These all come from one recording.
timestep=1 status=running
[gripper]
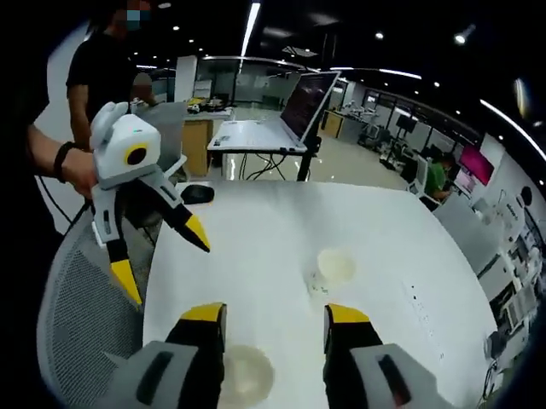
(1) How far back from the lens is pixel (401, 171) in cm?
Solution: 319.7
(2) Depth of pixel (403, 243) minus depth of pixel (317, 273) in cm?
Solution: 19.2
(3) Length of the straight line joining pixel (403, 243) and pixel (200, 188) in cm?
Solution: 66.1
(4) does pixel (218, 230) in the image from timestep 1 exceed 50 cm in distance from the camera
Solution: no
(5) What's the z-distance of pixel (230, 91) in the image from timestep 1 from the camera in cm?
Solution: 430.3
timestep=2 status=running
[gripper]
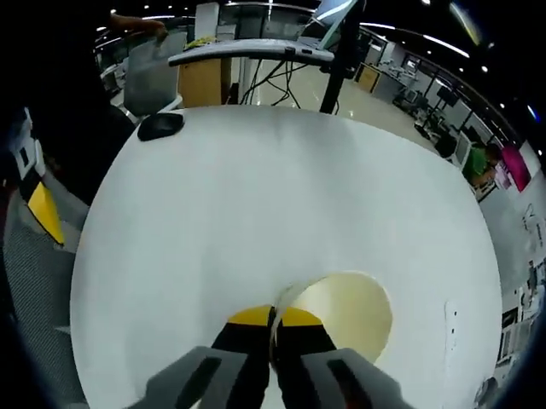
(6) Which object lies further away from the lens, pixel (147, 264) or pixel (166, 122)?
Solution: pixel (166, 122)
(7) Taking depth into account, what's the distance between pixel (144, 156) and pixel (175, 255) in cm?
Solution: 19.2
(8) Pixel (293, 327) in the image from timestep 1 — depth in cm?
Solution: 26.5
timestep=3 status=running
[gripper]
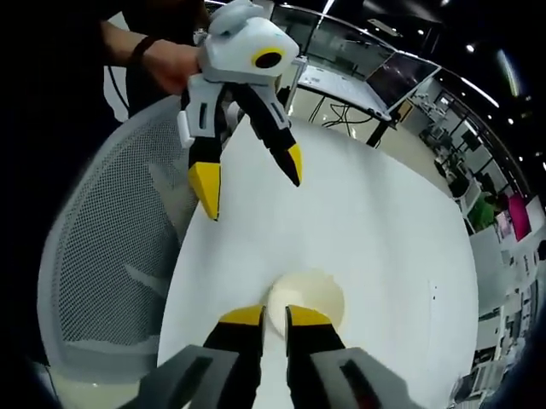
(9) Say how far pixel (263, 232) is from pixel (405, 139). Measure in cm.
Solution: 383.2
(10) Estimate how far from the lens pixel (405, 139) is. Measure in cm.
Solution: 257.8
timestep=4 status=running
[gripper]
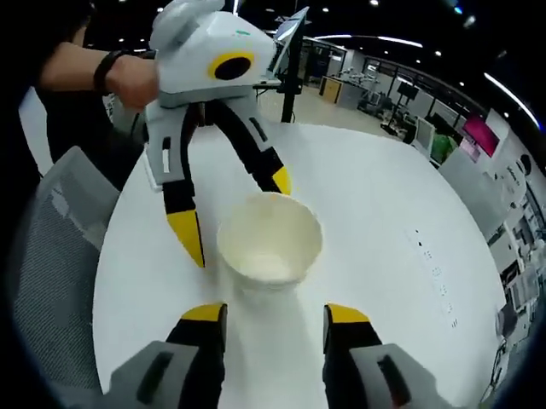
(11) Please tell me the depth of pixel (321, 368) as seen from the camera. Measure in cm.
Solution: 14.7
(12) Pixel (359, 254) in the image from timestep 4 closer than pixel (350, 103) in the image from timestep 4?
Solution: yes
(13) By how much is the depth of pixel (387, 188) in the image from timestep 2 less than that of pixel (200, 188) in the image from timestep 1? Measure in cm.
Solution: 20.9
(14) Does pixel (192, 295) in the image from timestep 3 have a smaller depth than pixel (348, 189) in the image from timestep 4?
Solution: yes
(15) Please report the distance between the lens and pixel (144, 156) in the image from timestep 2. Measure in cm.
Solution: 23.0
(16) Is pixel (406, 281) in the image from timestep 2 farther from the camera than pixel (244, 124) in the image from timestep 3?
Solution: no
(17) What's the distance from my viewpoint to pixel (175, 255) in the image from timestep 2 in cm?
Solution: 16.6
